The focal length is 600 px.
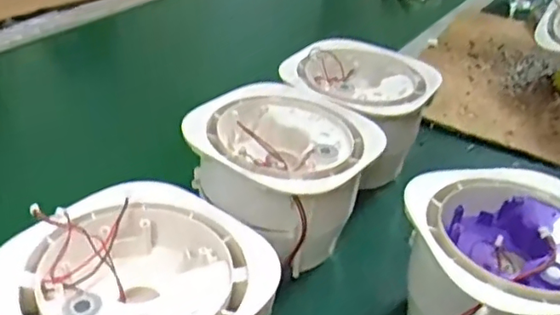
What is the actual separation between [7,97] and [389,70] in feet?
2.49

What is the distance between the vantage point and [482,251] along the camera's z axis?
0.39 metres

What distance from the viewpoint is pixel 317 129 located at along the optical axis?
1.619 feet

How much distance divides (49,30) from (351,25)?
1107 mm

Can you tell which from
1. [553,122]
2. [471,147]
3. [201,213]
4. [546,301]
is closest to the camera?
[546,301]

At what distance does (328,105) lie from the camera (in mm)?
525

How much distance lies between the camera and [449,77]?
2.788ft

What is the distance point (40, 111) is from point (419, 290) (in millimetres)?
916

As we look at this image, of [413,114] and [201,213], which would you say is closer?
[201,213]

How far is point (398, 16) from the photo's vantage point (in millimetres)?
1275

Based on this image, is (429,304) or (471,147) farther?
(471,147)

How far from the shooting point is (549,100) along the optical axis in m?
0.86

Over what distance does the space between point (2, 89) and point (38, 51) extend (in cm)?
9.4

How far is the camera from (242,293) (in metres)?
0.33

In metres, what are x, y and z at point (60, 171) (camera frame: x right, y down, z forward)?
(-0.427, 0.027, 1.165)

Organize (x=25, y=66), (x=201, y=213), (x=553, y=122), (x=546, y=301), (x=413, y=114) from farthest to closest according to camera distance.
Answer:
1. (x=25, y=66)
2. (x=553, y=122)
3. (x=413, y=114)
4. (x=201, y=213)
5. (x=546, y=301)

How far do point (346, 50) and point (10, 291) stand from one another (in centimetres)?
42.1

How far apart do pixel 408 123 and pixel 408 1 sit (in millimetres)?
760

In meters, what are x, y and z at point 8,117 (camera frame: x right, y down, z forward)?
(-0.497, -0.072, 1.092)

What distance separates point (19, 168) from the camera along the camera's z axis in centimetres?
111.9

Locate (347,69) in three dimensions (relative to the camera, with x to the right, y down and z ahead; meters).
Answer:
(0.072, -0.094, 0.635)

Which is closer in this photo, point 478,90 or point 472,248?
point 472,248

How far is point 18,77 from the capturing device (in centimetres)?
108.1
